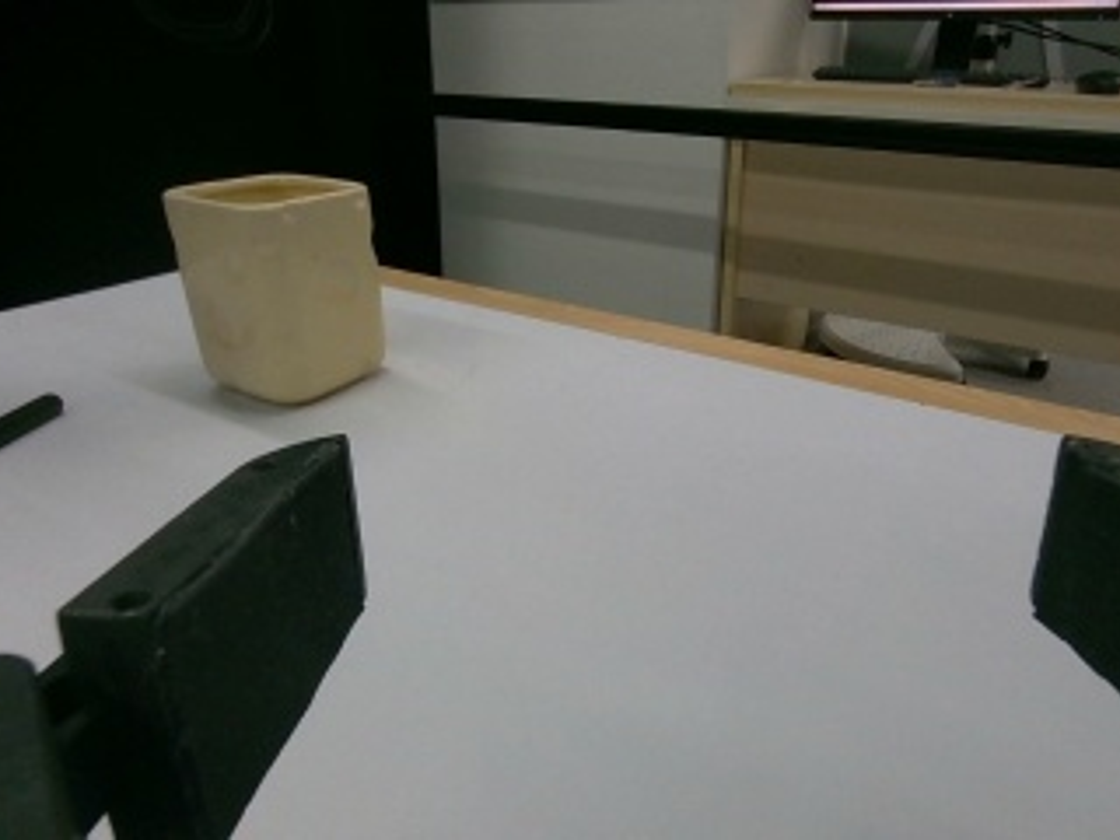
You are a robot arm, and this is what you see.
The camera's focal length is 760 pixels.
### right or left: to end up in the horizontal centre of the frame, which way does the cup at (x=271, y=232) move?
Right.

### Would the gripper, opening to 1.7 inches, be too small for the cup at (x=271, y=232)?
Yes.

